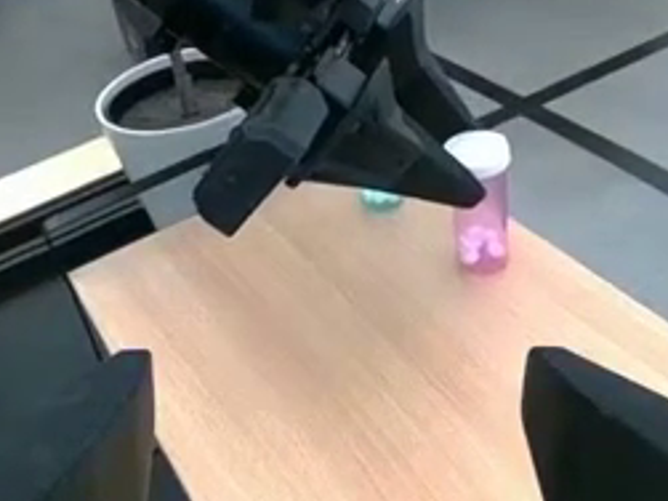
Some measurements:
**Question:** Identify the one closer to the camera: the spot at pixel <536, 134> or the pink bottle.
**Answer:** the pink bottle

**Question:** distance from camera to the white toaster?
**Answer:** I can't find the white toaster in this picture.

